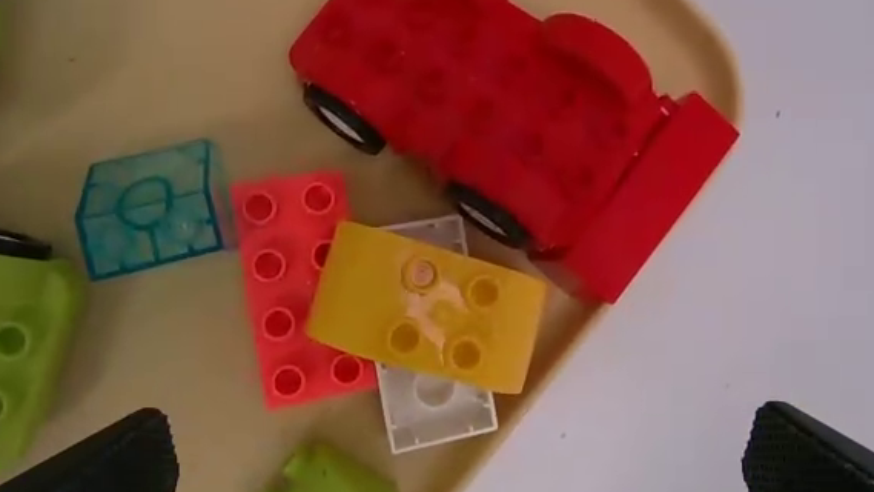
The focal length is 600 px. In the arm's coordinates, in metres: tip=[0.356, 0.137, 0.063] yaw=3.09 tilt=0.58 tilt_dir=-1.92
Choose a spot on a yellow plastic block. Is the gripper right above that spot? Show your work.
Yellow plastic block: pixel (421, 308)
Where the gripper would land: (419, 382)
Offset right in the image ≈ 0.000 m
Offset up in the image ≈ 0.019 m
Image right, in the arm's axes = (cos(yaw), sin(yaw)) = (cos(3.09), sin(3.09)) = (-0.999, 0.052)
Image up, in the arm's axes = (-sin(yaw), cos(yaw)) = (-0.052, -0.999)
Move = offset right × image right + offset up × image up = 0.000 × (-0.999, 0.052) + 0.019 × (-0.052, -0.999) = (-0.001, -0.019) m
Goal = tip + move = (0.356, 0.137) + (-0.001, -0.019) = (0.355, 0.118) m
Distance to move = √((-0.001)² + (-0.019)²) = 0.019 m
Lined up (within 0.02 m)? 0.019 < 0.02, so yes
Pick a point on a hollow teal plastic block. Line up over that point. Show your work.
Hollow teal plastic block: pixel (151, 209)
Where the gripper would land: (419, 382)
Offset right in the image ≈ -0.066 m
Offset up in the image ≈ 0.043 m
Image right, in the arm's axes = (cos(yaw), sin(yaw)) = (cos(3.09), sin(3.09)) = (-0.999, 0.052)
Image up, in the arm's axes = (-sin(yaw), cos(yaw)) = (-0.052, -0.999)
Move = offset right × image right + offset up × image up = -0.066 × (-0.999, 0.052) + 0.043 × (-0.052, -0.999) = (0.064, -0.046) m
Goal = tip + move = (0.356, 0.137) + (0.064, -0.046) = (0.420, 0.091) m
Distance to move = √(0.064² + (-0.046)²) = 0.079 m
Lined up already (within 0.02 m)? 0.079 ≥ 0.02, so no
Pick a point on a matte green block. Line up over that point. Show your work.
Matte green block: pixel (19, 305)
Where the gripper would land: (419, 382)
Offset right in the image ≈ -0.096 m
Offset up in the image ≈ 0.020 m
Image right, in the arm's axes = (cos(yaw), sin(yaw)) = (cos(3.09), sin(3.09)) = (-0.999, 0.052)
Image up, in the arm's axes = (-sin(yaw), cos(yaw)) = (-0.052, -0.999)
Move = offset right × image right + offset up × image up = -0.096 × (-0.999, 0.052) + 0.020 × (-0.052, -0.999) = (0.095, -0.025) m
Goal = tip + move = (0.356, 0.137) + (0.095, -0.025) = (0.451, 0.112) m
Distance to move = √(0.095² + (-0.025)²) = 0.098 m
Lined up already (within 0.02 m)? 0.098 ≥ 0.02, so no
